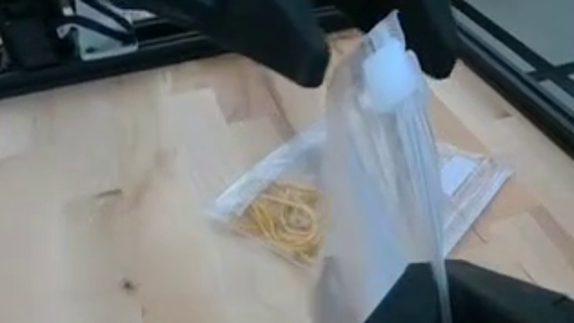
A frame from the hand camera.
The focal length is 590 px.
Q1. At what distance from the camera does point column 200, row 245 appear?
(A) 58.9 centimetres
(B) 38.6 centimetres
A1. B

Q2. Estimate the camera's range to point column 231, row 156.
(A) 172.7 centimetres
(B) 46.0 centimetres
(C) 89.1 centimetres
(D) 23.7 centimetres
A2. B

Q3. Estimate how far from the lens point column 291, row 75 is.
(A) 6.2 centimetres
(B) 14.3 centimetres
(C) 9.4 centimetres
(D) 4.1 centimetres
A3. B

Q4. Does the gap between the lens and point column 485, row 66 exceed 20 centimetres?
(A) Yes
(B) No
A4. A

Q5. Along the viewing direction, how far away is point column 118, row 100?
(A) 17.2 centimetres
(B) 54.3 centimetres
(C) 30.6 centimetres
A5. B

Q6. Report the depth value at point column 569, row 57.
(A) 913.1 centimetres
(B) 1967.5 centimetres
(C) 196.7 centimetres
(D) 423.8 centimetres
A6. C

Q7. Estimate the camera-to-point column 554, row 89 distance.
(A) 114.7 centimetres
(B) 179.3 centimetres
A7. B

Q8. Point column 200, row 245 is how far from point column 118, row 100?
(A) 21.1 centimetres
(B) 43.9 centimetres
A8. A

